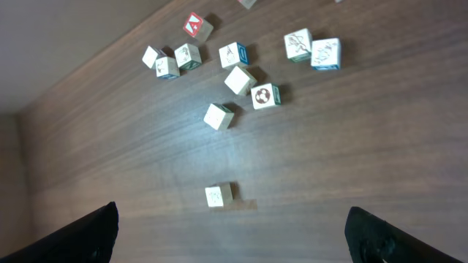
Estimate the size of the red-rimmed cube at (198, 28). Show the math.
Physical size: about 4.0 cm
Edges: (187, 20), (208, 35)
Size in the image = sqrt((208 - 187)^2 + (35 - 20)^2) = 26 px
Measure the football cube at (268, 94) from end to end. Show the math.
Physical size: about 3.7 cm
Edges: (252, 98), (279, 93)
Size in the image = sqrt((279 - 252)^2 + (98 - 93)^2) = 27 px
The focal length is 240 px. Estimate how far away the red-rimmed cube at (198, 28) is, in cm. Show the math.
Depth = focal length * physical size / size in the image = 240 * 4.0 / 26 = 36.9 cm
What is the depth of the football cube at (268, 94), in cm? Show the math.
Depth = focal length * physical size / size in the image = 240 * 3.7 / 27 = 32.9 cm
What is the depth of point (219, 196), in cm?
36.2
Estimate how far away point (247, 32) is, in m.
0.361
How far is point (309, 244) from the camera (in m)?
0.327
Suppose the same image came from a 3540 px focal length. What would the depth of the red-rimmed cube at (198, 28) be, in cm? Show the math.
Depth = focal length * physical size / size in the image = 3540 * 4.0 / 26 = 544.6 cm
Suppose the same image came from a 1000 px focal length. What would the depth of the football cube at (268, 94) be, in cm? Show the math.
Depth = focal length * physical size / size in the image = 1000 * 3.7 / 27 = 137.0 cm
